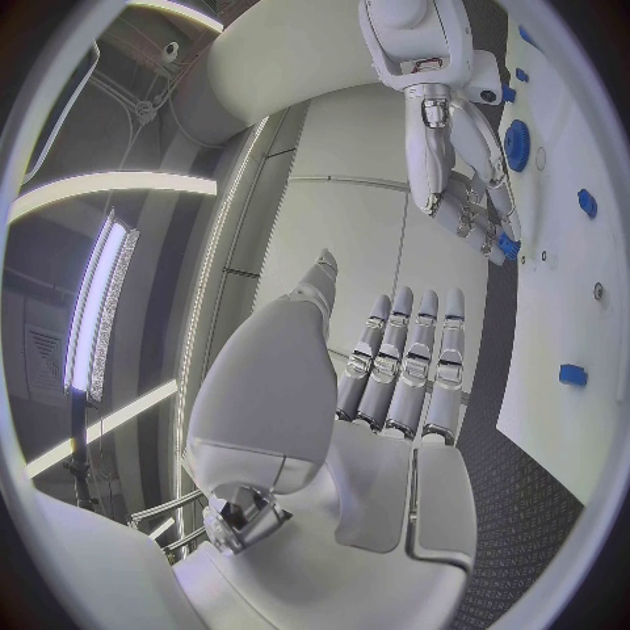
<question>Tell me how far into the scene the spot at pixel (229,242) sits, measured from the camera. Round it.</question>
<answer>1.7 m</answer>
<question>Tell me how far into the scene the spot at pixel (192,208) sits, measured from the camera. Round it.</question>
<answer>1.3 m</answer>
<question>Tell me how far into the scene the spot at pixel (209,152) sits, measured from the camera. Round it.</question>
<answer>1.4 m</answer>
<question>Tell me how far into the scene the spot at pixel (277,135) sits, measured from the camera. Round it.</question>
<answer>1.7 m</answer>
<question>Tell me how far into the scene the spot at pixel (225,252) sits, measured from the camera. Round it.</question>
<answer>1.6 m</answer>
<question>Tell me how far into the scene the spot at pixel (225,202) sits, measured from the camera. Round it.</question>
<answer>1.4 m</answer>
<question>Where along the depth axis is the spot at pixel (238,303), counting from the camera? Round it.</question>
<answer>1.6 m</answer>
<question>Estimate the distance that separates the spot at pixel (238,303) and the spot at pixel (277,135). Round it.</question>
<answer>1.6 m</answer>
